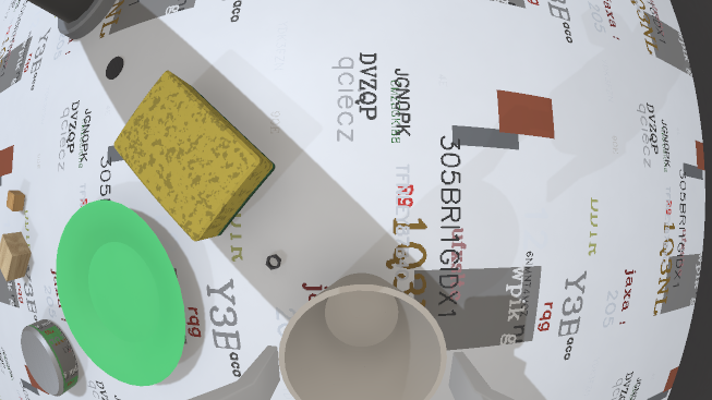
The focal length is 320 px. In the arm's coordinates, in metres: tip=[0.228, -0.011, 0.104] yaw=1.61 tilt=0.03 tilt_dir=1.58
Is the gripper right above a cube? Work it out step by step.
Cube: pixel (17, 201)
Spot straight below the gripper: (362, 294)
Error right in the image ≈ -0.388 m
Error up in the image ≈ 0.069 m
Image right, in the arm's axes = (cos(yaw), sin(yaw)) = (cos(1.61), sin(1.61)) = (-0.039, 0.999)
Image up, in the arm's axes = (-sin(yaw), cos(yaw)) = (-0.999, -0.039)
Move = error right × image right + error up × image up = -0.388 × (-0.039, 0.999) + 0.069 × (-0.999, -0.039) = (-0.054, -0.390) m
Goal = tip + move = (0.228, -0.011) + (-0.054, -0.390) = (0.174, -0.401) m
Length of the move = √((-0.054)² + (-0.390)²) = 0.394 m
Lined up (within 0.02 m)? 0.394 ≥ 0.02, so no
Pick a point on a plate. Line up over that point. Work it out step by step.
Plate: pixel (120, 293)
Spot straight below the gripper: (362, 294)
Error right in the image ≈ -0.212 m
Error up in the image ≈ -0.016 m
Image right, in the arm's axes = (cos(yaw), sin(yaw)) = (cos(1.61), sin(1.61)) = (-0.039, 0.999)
Image up, in the arm's axes = (-sin(yaw), cos(yaw)) = (-0.999, -0.039)
Move = error right × image right + error up × image up = -0.212 × (-0.039, 0.999) + (-0.016) × (-0.999, -0.039) = (0.024, -0.211) m
Goal = tip + move = (0.228, -0.011) + (0.024, -0.211) = (0.252, -0.222) m
Length of the move = √(0.024² + (-0.211)²) = 0.212 m
Lined up before the move (within 0.02 m)? 0.212 ≥ 0.02, so no
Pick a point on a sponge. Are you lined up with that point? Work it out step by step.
Sponge: pixel (191, 158)
Spot straight below the gripper: (362, 294)
Error right in the image ≈ -0.110 m
Error up in the image ≈ 0.090 m
Image right, in the arm's axes = (cos(yaw), sin(yaw)) = (cos(1.61), sin(1.61)) = (-0.039, 0.999)
Image up, in the arm's axes = (-sin(yaw), cos(yaw)) = (-0.999, -0.039)
Move = error right × image right + error up × image up = -0.110 × (-0.039, 0.999) + 0.090 × (-0.999, -0.039) = (-0.086, -0.113) m
Goal = tip + move = (0.228, -0.011) + (-0.086, -0.113) = (0.142, -0.124) m
Length of the move = √((-0.086)² + (-0.113)²) = 0.142 m
Lined up (within 0.02 m)? 0.142 ≥ 0.02, so no
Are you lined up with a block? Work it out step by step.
Block: pixel (19, 254)
Spot straight below the gripper: (362, 294)
Error right in the image ≈ -0.376 m
Error up in the image ≈ 0.012 m
Image right, in the arm's axes = (cos(yaw), sin(yaw)) = (cos(1.61), sin(1.61)) = (-0.039, 0.999)
Image up, in the arm's axes = (-sin(yaw), cos(yaw)) = (-0.999, -0.039)
Move = error right × image right + error up × image up = -0.376 × (-0.039, 0.999) + 0.012 × (-0.999, -0.039) = (0.003, -0.376) m
Goal = tip + move = (0.228, -0.011) + (0.003, -0.376) = (0.231, -0.387) m
Length of the move = √(0.003² + (-0.376)²) = 0.376 m
Lined up (within 0.02 m)? 0.376 ≥ 0.02, so no
